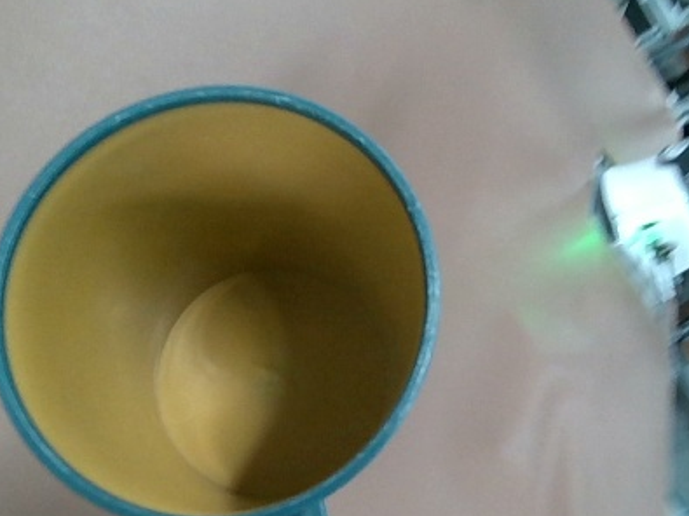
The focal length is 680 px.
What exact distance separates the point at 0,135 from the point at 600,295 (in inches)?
31.06

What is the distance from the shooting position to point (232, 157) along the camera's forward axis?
15.0cm

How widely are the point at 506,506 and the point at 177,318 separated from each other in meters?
0.516

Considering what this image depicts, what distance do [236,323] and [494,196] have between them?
0.675 metres

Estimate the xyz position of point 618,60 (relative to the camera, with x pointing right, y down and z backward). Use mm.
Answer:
(577, -415, -1466)

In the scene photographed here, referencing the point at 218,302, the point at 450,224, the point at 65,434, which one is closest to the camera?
the point at 65,434

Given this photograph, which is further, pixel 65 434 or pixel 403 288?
pixel 403 288

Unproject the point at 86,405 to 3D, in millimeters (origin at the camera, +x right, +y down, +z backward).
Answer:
(-54, 31, -139)

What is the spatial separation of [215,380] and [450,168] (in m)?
0.621

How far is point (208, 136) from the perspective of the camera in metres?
0.143

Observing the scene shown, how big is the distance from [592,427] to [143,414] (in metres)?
0.728

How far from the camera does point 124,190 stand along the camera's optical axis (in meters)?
0.146

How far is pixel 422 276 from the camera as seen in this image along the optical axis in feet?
0.444

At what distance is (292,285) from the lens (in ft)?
0.616

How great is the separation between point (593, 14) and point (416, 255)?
1488 mm

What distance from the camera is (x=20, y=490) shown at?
1.079 ft

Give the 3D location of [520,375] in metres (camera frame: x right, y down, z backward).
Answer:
(0.187, 0.125, -0.710)

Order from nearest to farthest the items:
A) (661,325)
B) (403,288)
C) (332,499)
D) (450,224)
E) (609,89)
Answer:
(403,288) → (332,499) → (450,224) → (661,325) → (609,89)

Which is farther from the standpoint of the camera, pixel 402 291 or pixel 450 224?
pixel 450 224

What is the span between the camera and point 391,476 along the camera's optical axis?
1.701 ft

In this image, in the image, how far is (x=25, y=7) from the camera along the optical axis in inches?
17.58

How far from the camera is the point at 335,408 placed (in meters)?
0.178

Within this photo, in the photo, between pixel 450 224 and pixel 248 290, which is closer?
pixel 248 290
